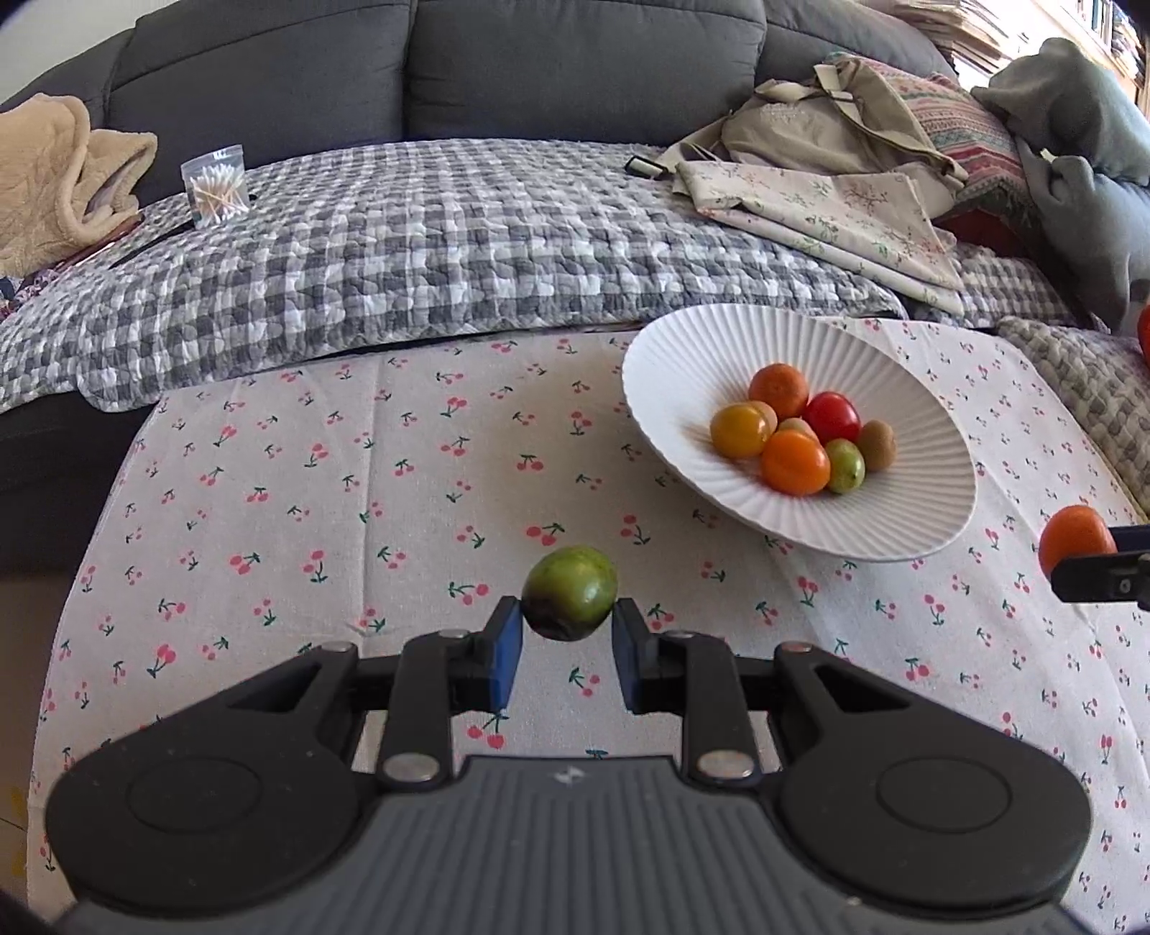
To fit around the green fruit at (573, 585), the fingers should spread 2.6cm.
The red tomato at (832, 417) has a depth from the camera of 27.8cm.
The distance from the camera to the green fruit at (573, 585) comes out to 15.1cm.
